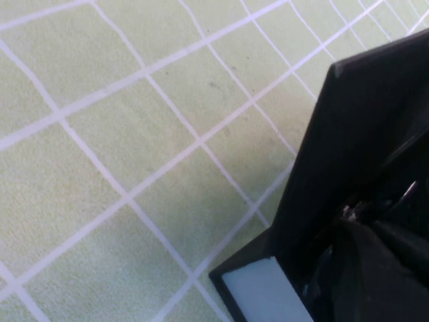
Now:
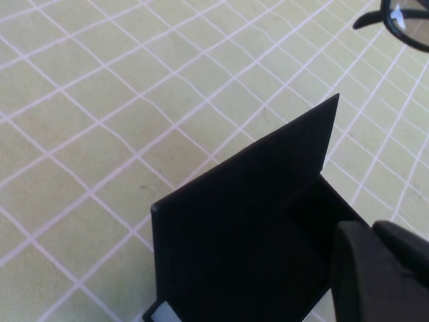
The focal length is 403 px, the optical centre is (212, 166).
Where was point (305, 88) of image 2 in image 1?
[386, 21]
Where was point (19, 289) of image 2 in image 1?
[41, 190]
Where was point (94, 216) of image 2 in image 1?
[151, 108]
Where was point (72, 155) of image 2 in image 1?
[123, 16]
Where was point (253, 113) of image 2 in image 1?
[337, 32]
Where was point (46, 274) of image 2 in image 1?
[83, 176]
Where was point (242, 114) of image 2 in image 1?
[326, 29]
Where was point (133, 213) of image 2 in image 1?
[202, 118]
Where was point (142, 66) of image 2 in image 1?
out of view
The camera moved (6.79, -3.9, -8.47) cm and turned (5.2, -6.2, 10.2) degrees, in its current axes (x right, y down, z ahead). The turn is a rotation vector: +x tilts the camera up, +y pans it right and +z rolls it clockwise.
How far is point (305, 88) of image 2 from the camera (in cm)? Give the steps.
In image 1: (386, 21)
Lens distortion: small
Corrected for the turn = (386, 21) rotated by (-5.2, 6.2, -10.2) degrees = (407, 22)
Disparity in x = 407 - 305 = 102 px
Pixels from centre = 407 - 212 = 195 px
Depth = (focal length * move right - pixels from centre * move ahead) / disparity = (403 * 6.79 - 195 * (-8.47)) / 102 = (2736.37 - (-1651.65)) / 102 = 4388.02 / 102 = 43.0 cm
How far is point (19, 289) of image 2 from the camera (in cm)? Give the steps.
In image 1: (41, 190)
Lens distortion: small
Corrected for the turn = (41, 190) rotated by (-5.2, 6.2, -10.2) degrees = (98, 251)
Disparity in x = 98 - 19 = 79 px
Pixels from centre = 98 - 212 = -114 px
Depth = (focal length * move right - pixels from centre * move ahead) / disparity = (403 * 6.79 - (-114) * (-8.47)) / 79 = (2736.37 - 965.58) / 79 = 1770.79 / 79 = 22.4 cm
